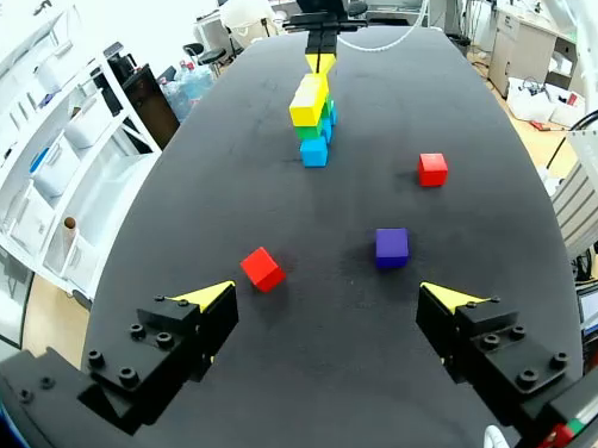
Q1. More than 6.6cm wide: is that true of the red cube @ x=260, y=266? (yes/no)
A1. no

Q2. Between the red cube @ x=260, y=266 and the yellow cube @ x=310, y=97, what's closest to the camera?
A2. the red cube

Q3. Of the purple cube @ x=392, y=249 and the blue cube @ x=312, y=148, which has the smaller depth?
A3. the purple cube

